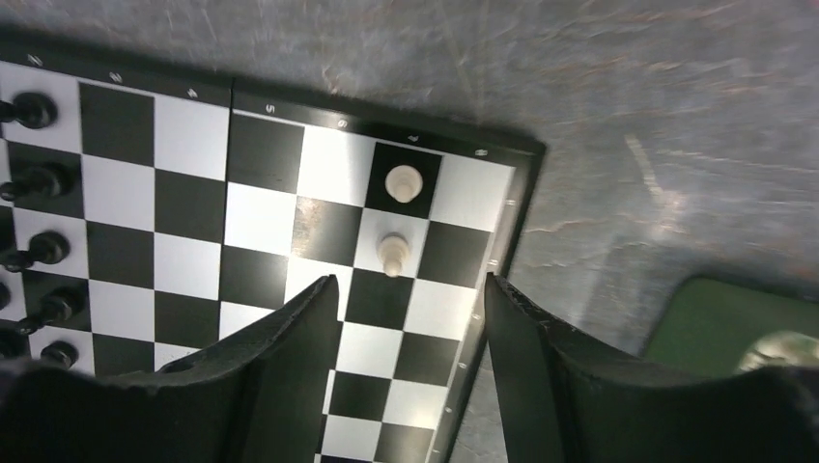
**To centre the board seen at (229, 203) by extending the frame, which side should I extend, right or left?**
left

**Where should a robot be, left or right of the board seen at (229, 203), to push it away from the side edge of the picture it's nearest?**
left

